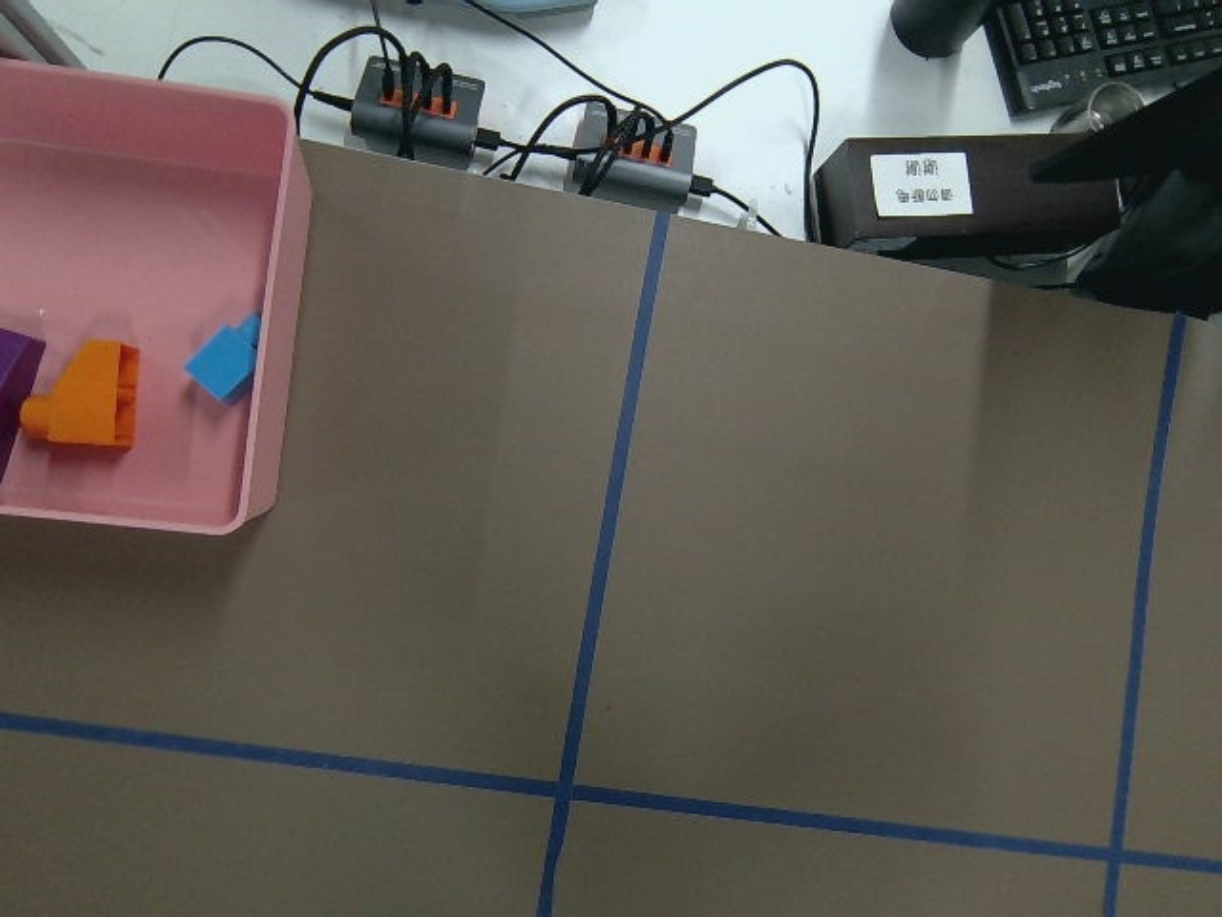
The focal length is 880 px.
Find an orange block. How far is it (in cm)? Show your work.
Position in the image: (86, 409)
Endpoints: (75, 442), (83, 347)
Size in pixels = sqrt((83 - 75)^2 + (442 - 347)^2) = 95 px
Actual size ≈ 5.7 cm
Depth = focal length * actual size / size in pixels = 880 * 5.7 / 95 = 52.8 cm
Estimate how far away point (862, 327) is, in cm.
63.6
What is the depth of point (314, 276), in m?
0.586
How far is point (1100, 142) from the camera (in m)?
0.579
